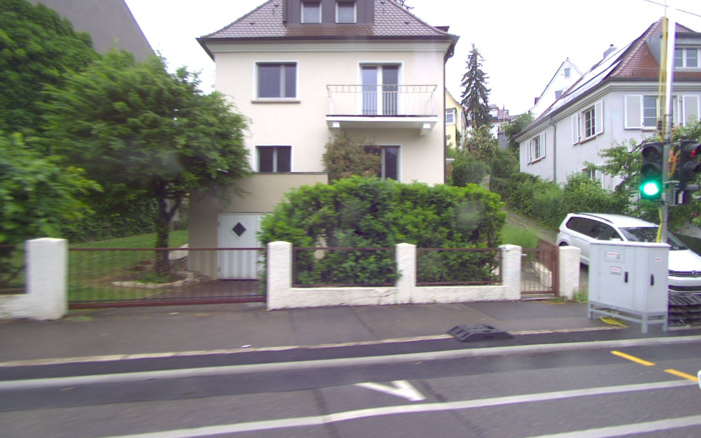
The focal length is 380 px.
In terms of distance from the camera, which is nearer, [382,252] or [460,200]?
[382,252]

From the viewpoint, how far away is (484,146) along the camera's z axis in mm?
49454

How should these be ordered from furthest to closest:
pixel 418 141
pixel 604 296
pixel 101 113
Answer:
pixel 418 141 → pixel 101 113 → pixel 604 296

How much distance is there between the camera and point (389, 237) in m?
7.33

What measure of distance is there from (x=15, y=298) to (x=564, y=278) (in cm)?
988

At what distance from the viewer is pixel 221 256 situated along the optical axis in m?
12.0

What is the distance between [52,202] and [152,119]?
344cm

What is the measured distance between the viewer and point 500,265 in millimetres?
7807

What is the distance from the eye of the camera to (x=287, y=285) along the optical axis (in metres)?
6.58

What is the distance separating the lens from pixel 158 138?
8839 millimetres

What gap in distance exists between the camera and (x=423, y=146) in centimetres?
1390

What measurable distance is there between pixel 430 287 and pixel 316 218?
2568 millimetres

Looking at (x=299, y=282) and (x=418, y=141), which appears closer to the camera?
(x=299, y=282)

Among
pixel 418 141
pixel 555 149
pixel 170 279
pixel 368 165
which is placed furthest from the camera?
pixel 555 149

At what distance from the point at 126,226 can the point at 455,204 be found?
15.4 meters

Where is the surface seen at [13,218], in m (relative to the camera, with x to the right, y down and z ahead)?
(-5.26, -0.01, 5.90)

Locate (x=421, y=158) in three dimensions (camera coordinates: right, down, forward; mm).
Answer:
(2627, -2157, 13928)

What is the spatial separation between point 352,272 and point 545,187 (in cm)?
1427

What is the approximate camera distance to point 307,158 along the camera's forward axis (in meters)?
14.0

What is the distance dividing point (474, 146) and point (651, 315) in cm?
4710

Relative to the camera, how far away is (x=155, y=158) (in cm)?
957

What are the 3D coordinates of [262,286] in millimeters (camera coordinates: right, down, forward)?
(-1631, 1203, 6942)

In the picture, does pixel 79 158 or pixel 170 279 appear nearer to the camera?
pixel 79 158
